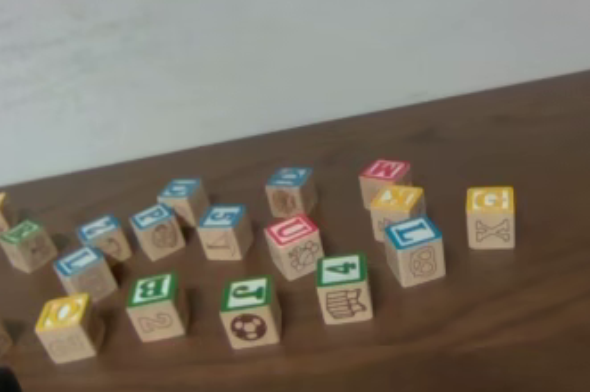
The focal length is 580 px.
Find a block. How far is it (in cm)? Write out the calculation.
Position in the image: (414, 245)
Edges: (407, 222), (425, 282)
Size in the image = √((425 - 407)² + (282 - 222)²) = 63 px
Actual size ≈ 4.0 cm
Distance = focal length · actual size / size in the image = 580 · 4.0 / 63 = 36.8 cm
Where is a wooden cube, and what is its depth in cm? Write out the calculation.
Position in the image: (157, 298)
Edges: (150, 277), (163, 339)
Size in the image = √((163 - 150)² + (339 - 277)²) = 63 px
Actual size ≈ 4.1 cm
Distance = focal length · actual size / size in the image = 580 · 4.1 / 63 = 37.7 cm
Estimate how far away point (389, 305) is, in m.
0.36
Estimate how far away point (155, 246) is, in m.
0.45
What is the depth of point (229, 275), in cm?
42.0
